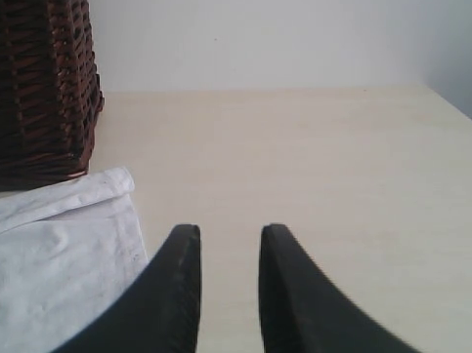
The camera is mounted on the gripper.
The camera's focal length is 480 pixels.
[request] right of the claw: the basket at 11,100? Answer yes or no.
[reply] no
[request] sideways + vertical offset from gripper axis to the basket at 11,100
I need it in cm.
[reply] 18.9 left; 5.9 down
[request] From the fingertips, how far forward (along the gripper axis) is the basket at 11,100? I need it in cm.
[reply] 31.3
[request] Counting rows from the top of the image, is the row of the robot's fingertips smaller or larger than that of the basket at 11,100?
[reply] larger
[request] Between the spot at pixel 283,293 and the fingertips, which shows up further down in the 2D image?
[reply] the spot at pixel 283,293
